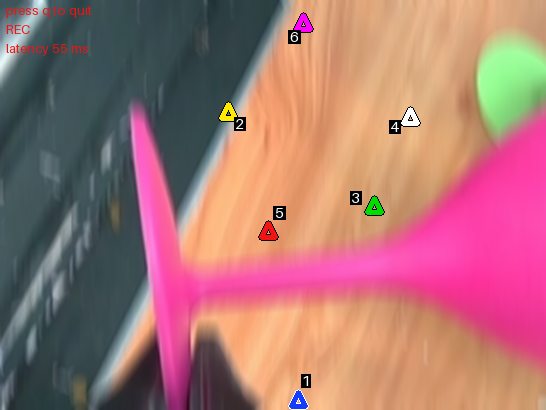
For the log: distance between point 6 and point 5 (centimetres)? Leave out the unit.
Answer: 11.0
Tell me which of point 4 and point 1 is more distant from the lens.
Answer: point 4
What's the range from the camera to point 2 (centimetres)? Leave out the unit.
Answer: 32.2
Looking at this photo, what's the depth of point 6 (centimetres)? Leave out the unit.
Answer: 34.1
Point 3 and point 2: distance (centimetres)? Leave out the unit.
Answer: 8.6
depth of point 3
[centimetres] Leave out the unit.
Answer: 33.7
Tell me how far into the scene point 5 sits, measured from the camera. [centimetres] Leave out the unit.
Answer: 30.4
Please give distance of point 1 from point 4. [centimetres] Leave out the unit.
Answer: 16.2
